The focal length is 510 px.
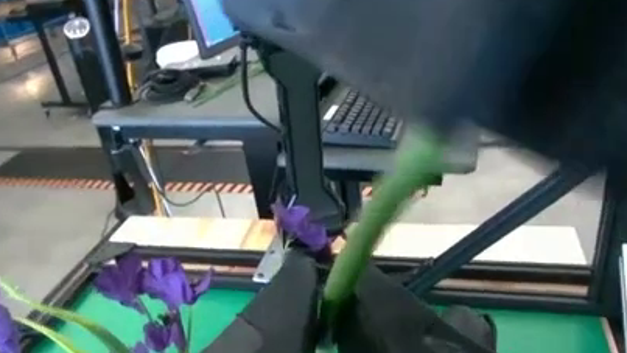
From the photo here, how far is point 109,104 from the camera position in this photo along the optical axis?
1.09 meters

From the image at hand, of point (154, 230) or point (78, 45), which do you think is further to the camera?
point (78, 45)

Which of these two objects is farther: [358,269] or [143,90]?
[143,90]

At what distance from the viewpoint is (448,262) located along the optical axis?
24.78 inches

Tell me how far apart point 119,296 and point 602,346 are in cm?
54.8

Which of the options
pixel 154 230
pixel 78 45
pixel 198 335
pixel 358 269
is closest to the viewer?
pixel 358 269

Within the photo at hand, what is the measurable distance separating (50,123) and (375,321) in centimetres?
447.9

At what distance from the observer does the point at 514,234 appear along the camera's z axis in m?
0.75

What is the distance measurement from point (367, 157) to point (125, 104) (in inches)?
21.94

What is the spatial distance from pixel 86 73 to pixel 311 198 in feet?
6.80

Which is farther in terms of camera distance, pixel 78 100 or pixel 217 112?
pixel 78 100

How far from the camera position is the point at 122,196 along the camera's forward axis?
2.65 meters

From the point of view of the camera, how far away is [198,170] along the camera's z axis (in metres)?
2.80

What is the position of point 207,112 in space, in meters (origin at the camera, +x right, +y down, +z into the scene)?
(-0.210, -0.126, 0.986)

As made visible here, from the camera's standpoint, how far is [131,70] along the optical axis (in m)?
1.11

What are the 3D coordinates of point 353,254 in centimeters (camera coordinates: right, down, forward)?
(0.7, 1.4, 9.3)

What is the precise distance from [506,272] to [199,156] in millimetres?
2471

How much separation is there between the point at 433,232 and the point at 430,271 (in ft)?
0.47

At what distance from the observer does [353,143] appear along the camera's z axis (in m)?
0.93

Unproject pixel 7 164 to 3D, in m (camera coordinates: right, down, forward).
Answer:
(-2.144, -0.088, 3.359)

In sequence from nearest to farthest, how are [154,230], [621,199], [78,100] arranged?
[621,199], [154,230], [78,100]

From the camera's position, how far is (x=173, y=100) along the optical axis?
1.07 m

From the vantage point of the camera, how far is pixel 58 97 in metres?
4.34
